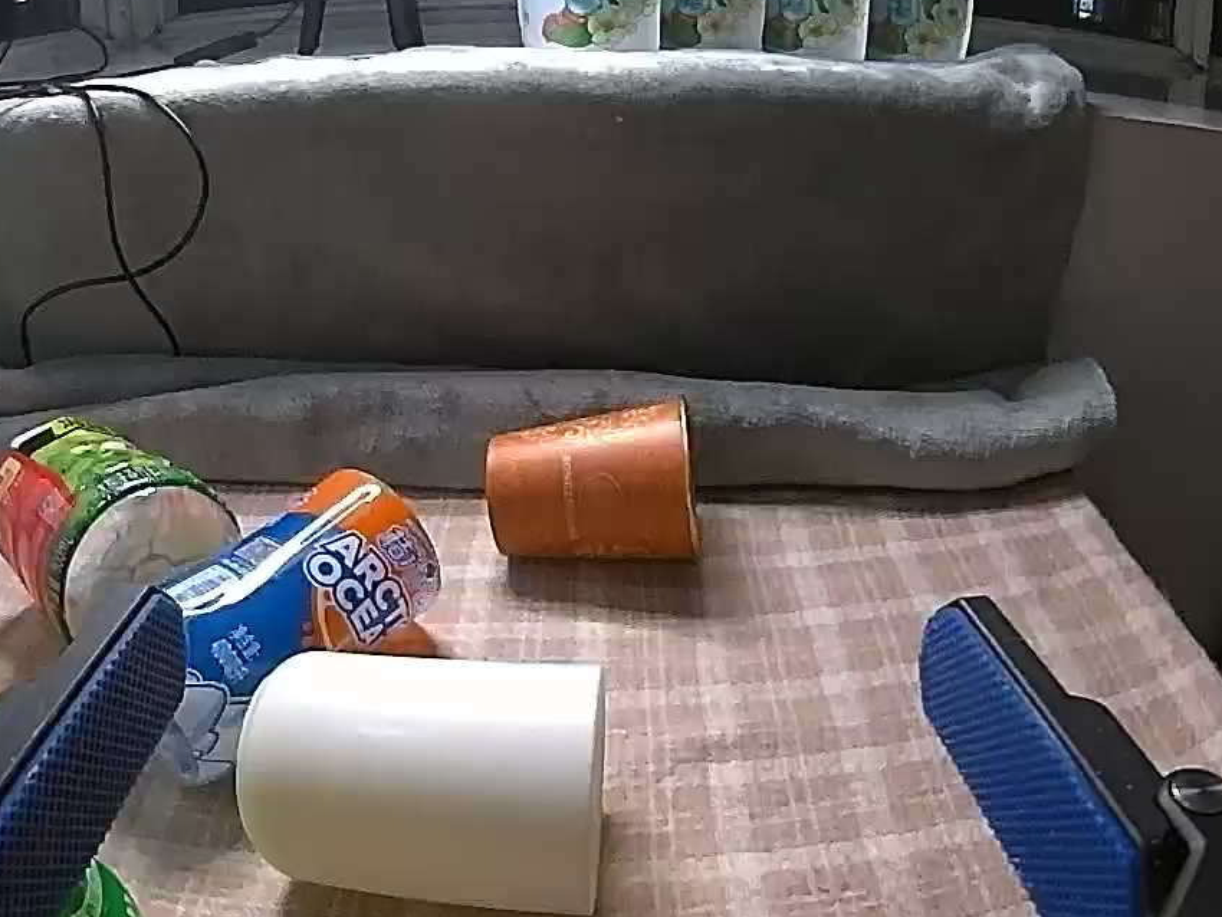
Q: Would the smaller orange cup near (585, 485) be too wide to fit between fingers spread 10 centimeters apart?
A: No.
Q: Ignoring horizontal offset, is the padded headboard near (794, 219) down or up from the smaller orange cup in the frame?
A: Up.
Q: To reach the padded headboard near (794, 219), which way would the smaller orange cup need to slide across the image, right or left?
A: Right.
